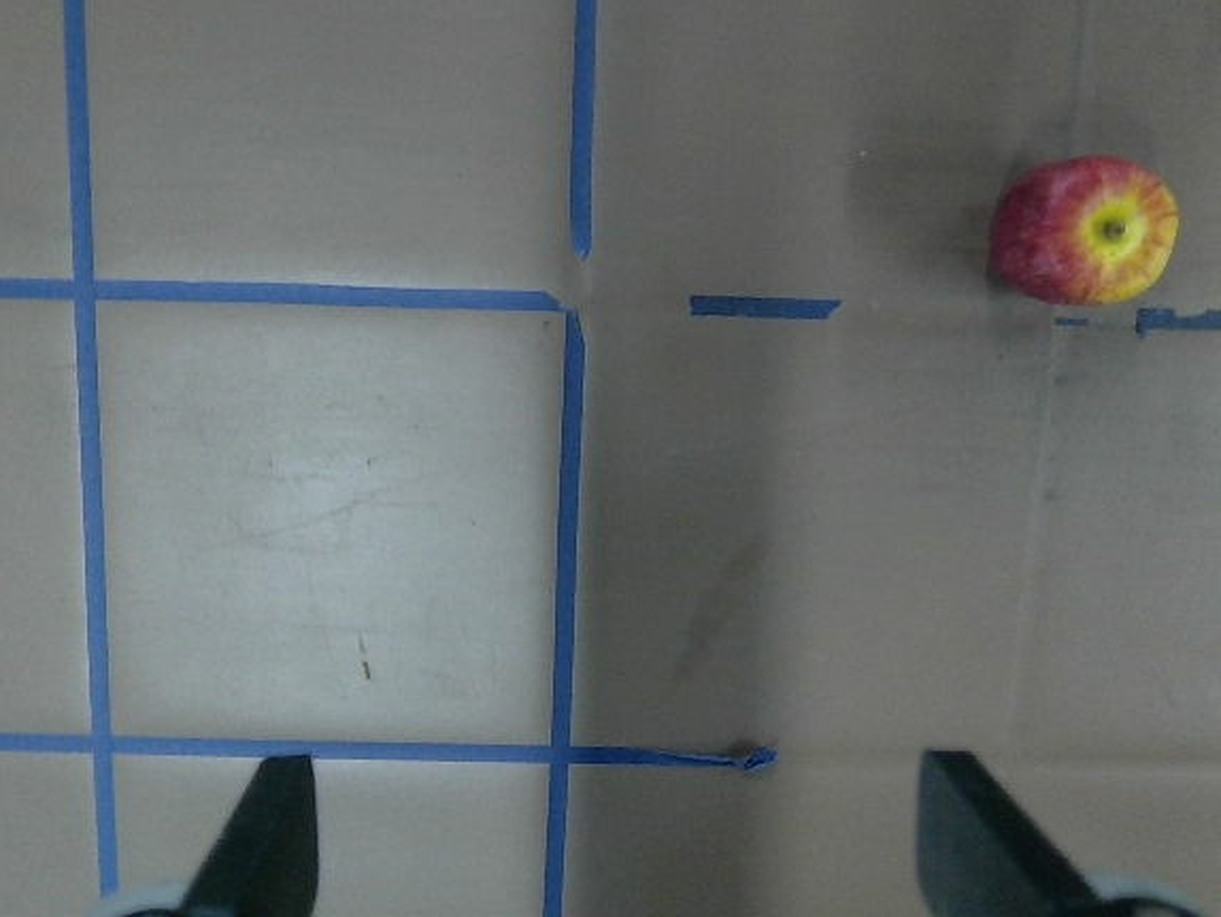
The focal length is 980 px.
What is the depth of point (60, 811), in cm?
52.2
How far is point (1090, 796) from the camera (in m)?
0.527
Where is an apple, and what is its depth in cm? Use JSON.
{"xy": [1085, 226], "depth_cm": 42.3}
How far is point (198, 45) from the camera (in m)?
0.462
